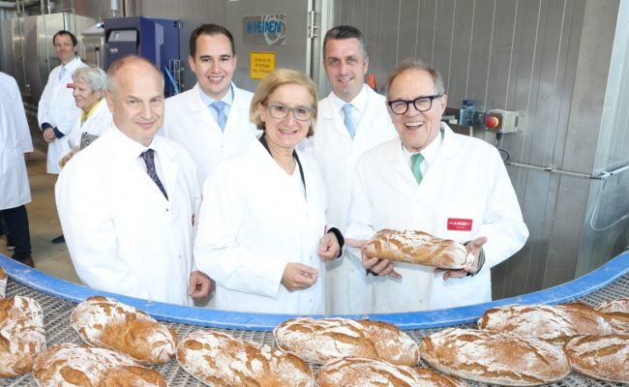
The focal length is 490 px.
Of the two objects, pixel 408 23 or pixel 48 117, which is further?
pixel 48 117

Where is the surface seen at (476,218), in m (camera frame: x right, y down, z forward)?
(0.56, 0.09, 1.71)

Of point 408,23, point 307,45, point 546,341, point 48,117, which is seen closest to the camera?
point 546,341

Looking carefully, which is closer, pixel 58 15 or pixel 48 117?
pixel 48 117

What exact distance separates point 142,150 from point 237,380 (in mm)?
1021

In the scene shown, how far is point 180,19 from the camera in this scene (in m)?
4.74

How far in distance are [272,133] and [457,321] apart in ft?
2.90

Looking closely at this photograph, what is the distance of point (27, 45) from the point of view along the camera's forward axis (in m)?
7.64

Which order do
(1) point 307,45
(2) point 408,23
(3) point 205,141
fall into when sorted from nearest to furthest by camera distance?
(3) point 205,141
(2) point 408,23
(1) point 307,45

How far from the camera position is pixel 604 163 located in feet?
8.00

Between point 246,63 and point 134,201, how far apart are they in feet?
8.14

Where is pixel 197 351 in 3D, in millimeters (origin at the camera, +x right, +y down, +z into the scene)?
(-224, 303, 944)

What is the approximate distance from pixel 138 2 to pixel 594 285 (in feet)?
18.3

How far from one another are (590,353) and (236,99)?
1847 mm

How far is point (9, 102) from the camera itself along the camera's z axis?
3.81 m

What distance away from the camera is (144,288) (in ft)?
5.44

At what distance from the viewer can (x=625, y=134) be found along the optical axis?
2.65 m

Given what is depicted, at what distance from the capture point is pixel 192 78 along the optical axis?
4758 millimetres

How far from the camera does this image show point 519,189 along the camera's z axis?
103 inches

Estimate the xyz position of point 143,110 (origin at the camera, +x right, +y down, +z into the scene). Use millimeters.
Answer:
(-570, -276, 1643)

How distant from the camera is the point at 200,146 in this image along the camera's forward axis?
7.55 feet

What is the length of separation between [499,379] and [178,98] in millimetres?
1958

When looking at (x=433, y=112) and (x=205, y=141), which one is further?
(x=205, y=141)
